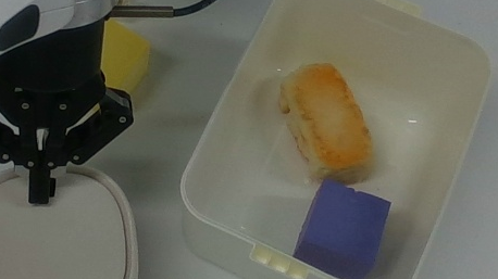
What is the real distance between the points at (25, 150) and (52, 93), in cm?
7.9
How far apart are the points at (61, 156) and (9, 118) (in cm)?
5.0
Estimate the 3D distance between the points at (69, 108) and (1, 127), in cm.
6.8
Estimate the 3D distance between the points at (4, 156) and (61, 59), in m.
0.113
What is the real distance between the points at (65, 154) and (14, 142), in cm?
3.8
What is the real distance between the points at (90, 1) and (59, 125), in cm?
11.8
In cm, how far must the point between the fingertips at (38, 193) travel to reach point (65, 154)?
5.1
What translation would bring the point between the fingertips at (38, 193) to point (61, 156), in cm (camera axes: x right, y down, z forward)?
2.0, -3.0, -3.9
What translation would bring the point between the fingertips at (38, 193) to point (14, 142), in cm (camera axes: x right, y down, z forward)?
-1.4, -4.0, -3.6
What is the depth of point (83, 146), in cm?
68.6
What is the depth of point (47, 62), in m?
0.604
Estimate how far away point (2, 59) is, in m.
0.615
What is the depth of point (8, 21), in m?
0.542
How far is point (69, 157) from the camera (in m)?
0.700
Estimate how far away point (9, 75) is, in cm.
61.8
